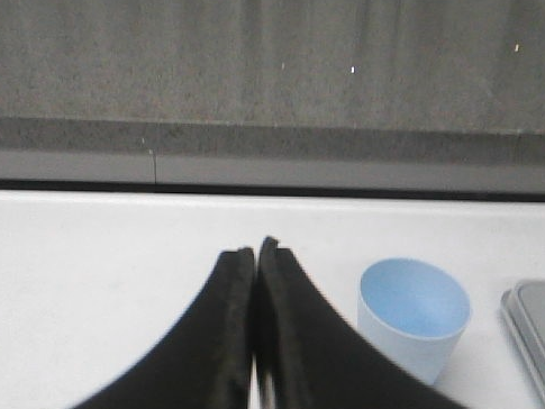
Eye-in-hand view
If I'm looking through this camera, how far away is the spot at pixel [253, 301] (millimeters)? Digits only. 109
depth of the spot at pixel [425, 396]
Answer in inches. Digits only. 2.7
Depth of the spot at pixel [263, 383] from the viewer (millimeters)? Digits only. 102
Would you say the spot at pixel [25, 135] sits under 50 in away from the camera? Yes.
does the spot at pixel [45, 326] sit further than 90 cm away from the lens No.
